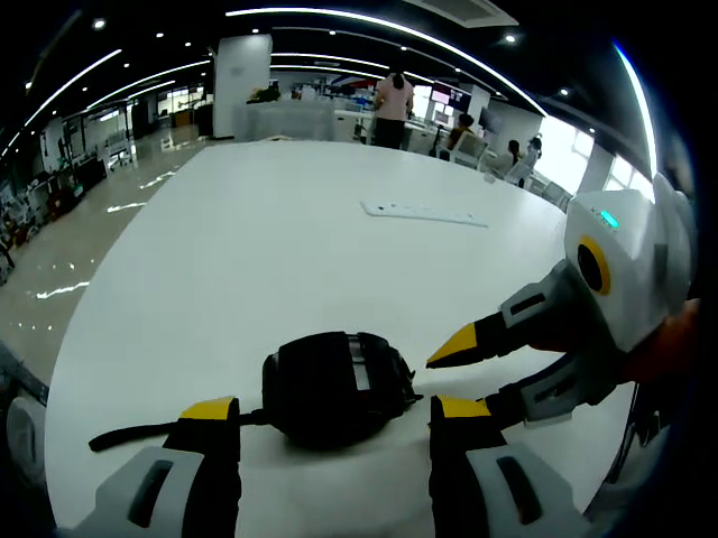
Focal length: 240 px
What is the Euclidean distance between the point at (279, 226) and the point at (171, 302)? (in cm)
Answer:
The distance is about 18.1 centimetres.
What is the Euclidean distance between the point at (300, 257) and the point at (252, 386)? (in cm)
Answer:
The distance is about 16.4 centimetres.
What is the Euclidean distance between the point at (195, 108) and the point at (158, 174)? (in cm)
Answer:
The distance is about 264.8 centimetres.
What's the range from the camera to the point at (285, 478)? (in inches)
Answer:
Estimated at 4.7 inches.
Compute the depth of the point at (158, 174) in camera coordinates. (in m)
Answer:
Approximately 2.465 metres.
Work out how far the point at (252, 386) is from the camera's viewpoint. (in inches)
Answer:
6.6 inches or so.
